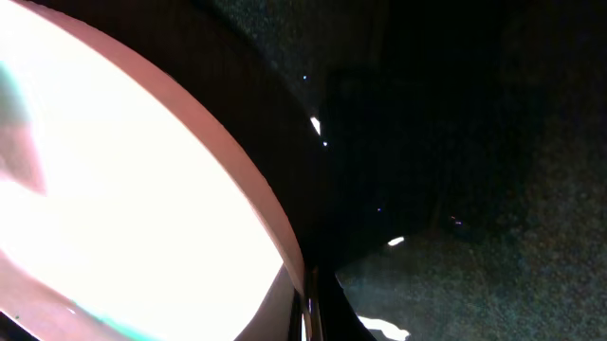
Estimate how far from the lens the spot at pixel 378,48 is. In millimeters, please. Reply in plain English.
That's 63 mm.
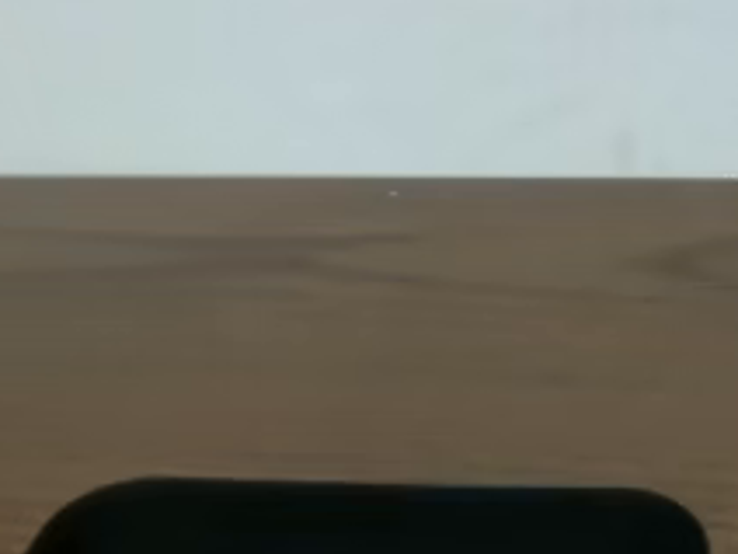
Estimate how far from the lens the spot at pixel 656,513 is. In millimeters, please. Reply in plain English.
That's 303 mm.
